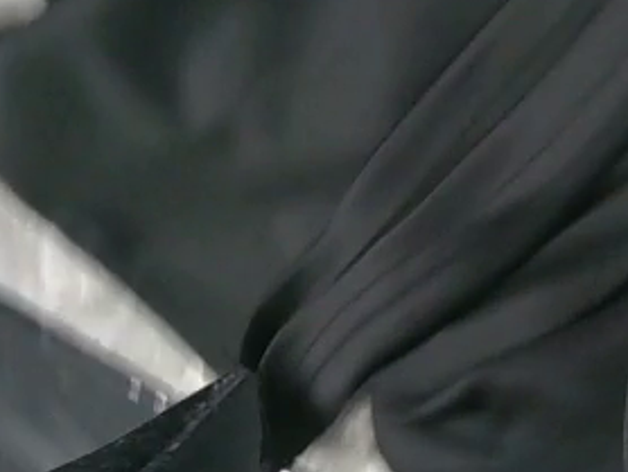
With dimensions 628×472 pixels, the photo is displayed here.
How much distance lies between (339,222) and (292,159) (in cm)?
2.8

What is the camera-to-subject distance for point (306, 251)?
0.254 metres

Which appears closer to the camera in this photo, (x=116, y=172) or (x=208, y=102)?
(x=208, y=102)

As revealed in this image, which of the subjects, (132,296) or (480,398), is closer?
(480,398)

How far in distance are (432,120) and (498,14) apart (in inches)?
1.21

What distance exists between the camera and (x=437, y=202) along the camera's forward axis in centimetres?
21.9

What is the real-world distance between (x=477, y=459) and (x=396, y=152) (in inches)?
3.26

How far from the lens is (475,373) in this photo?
0.221m

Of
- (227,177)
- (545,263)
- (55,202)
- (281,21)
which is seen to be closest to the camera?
(545,263)

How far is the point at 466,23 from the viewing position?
0.732ft

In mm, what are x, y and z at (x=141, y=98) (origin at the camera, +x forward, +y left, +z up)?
(271, 49, 39)

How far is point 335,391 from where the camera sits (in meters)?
0.247

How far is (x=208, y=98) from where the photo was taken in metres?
0.263

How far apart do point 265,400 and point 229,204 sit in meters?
0.059

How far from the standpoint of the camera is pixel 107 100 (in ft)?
0.892

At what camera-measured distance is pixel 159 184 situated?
0.281 meters

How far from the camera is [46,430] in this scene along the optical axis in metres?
0.345

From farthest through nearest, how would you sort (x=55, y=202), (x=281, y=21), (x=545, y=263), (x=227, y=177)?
(x=55, y=202), (x=227, y=177), (x=281, y=21), (x=545, y=263)

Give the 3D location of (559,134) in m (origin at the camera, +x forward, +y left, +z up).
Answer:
(0.211, -0.059, 0.025)

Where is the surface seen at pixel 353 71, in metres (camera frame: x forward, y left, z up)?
(0.243, -0.011, 0.044)

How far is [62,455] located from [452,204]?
0.654 ft

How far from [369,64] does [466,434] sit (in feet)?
0.332

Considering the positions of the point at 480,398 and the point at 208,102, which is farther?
the point at 208,102
